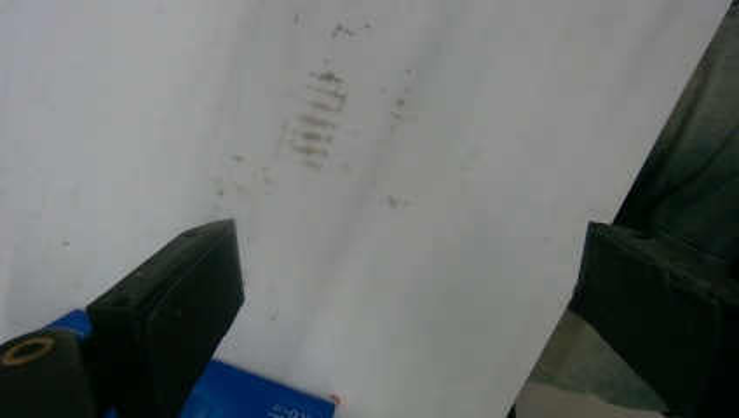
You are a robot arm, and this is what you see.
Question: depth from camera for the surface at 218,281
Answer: 85 millimetres

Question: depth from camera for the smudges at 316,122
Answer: 285 millimetres

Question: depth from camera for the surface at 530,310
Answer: 307 millimetres

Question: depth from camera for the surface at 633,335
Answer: 77 millimetres

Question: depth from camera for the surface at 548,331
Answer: 310 millimetres

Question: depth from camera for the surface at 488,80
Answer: 271 millimetres

